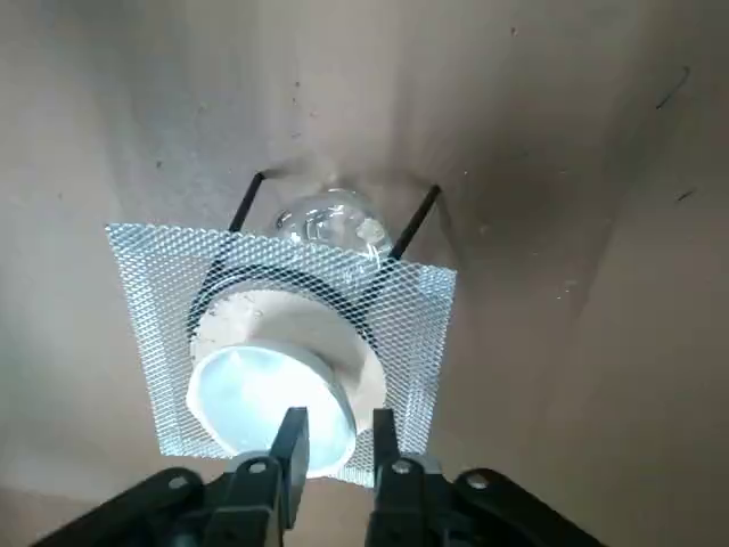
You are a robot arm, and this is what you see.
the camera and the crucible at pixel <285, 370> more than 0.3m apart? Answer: No
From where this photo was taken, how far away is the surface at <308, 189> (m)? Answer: 0.28m
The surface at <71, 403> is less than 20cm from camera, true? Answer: No
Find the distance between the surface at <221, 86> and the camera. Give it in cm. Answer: 25cm
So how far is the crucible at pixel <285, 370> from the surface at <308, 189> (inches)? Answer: 6in
